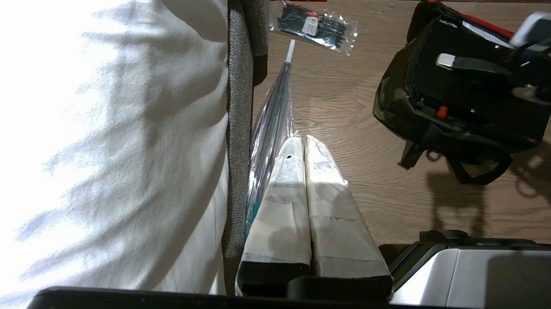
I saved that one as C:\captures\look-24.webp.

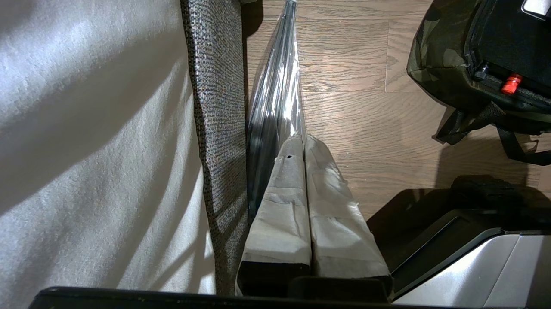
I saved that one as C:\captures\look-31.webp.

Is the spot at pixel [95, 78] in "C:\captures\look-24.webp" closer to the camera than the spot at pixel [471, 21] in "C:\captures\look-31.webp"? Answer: Yes.
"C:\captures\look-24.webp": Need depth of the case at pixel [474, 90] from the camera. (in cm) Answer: 55.4 centimeters.
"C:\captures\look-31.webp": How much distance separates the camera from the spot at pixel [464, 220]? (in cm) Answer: 35.7 centimeters.
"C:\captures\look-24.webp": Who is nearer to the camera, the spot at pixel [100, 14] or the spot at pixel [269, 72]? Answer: The spot at pixel [100, 14].
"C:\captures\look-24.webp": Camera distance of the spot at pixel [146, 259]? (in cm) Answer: 17.3 centimeters.
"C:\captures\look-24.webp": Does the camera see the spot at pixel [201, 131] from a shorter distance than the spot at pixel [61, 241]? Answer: No.
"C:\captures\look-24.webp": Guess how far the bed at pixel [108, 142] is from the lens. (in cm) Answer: 14.9 centimeters.
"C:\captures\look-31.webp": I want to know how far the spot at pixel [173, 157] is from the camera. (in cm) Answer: 18.4 centimeters.
